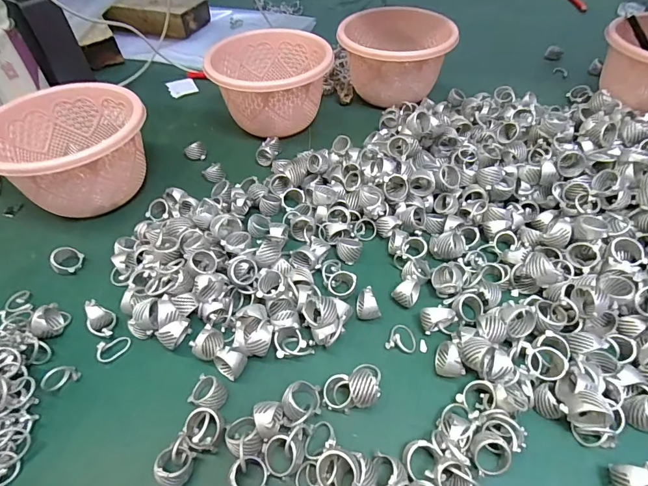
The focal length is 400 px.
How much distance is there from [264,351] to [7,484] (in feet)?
0.574

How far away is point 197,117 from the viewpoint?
557 mm

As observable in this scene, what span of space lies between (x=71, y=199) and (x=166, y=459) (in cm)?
26.2

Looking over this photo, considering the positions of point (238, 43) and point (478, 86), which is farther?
point (478, 86)

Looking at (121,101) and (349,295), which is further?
(121,101)

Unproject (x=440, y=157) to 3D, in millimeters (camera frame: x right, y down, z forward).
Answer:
(126, -93, 432)

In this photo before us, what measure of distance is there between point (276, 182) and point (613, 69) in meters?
0.448

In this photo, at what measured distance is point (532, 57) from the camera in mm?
643

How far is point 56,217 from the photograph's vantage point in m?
0.432

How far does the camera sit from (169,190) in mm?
416

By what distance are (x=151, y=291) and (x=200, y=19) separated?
2.037 feet

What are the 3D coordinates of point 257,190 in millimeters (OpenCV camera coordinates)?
(-68, -54, 411)

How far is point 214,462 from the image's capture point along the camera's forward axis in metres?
0.258

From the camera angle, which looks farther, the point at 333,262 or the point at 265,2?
the point at 265,2

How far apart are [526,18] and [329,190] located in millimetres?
627

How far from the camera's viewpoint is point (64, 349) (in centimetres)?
31.8

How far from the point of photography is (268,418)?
25.7cm

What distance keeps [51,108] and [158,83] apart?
21.1 centimetres

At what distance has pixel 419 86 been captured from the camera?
518 millimetres

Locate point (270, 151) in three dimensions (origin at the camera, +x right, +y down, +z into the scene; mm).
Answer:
(-61, -106, 463)

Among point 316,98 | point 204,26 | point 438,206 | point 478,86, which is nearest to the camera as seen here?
point 438,206

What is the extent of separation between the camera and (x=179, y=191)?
41.8cm

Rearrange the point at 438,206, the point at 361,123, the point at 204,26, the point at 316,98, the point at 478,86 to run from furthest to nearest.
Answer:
the point at 204,26 > the point at 478,86 > the point at 361,123 > the point at 316,98 > the point at 438,206
